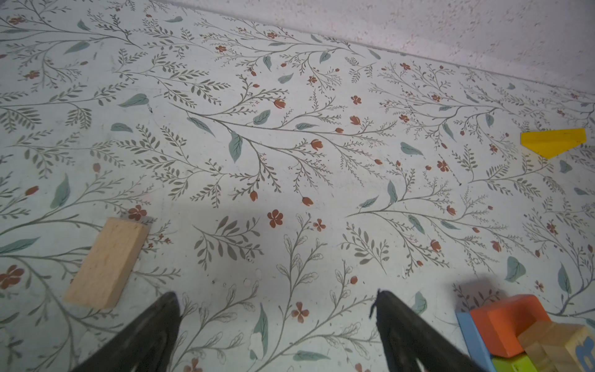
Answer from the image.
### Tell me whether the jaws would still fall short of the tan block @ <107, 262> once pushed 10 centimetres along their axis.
No

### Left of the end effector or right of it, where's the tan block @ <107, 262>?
Left

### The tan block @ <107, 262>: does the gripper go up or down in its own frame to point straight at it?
Down

